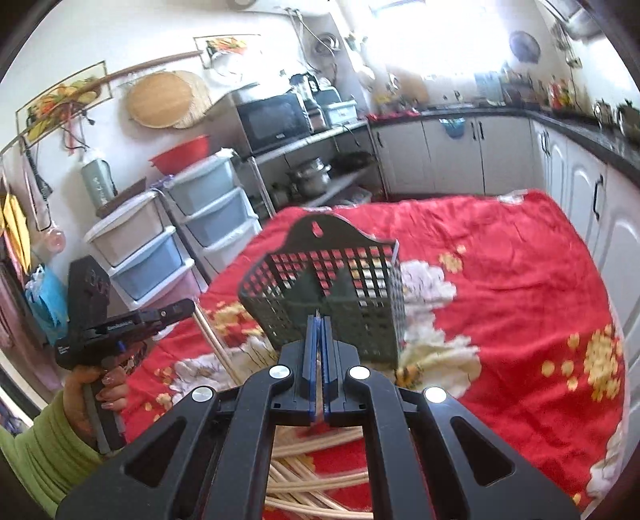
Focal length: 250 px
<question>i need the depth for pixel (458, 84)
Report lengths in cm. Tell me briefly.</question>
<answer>Pixel (458, 84) lies at roughly 142.9 cm from the camera.</answer>
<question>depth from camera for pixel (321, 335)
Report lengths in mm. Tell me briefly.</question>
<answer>The distance from the camera to pixel (321, 335) is 106 mm.</answer>
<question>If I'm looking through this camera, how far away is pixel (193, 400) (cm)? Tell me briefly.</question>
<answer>Looking through the camera, pixel (193, 400) is about 6.0 cm away.</answer>
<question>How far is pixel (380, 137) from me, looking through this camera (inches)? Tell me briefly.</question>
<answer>Pixel (380, 137) sits 67.5 in from the camera.</answer>
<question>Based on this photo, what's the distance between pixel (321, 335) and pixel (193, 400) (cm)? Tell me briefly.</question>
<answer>Going straight from pixel (321, 335) to pixel (193, 400) covers 6.2 cm.</answer>
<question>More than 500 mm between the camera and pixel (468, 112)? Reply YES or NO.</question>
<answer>YES.</answer>
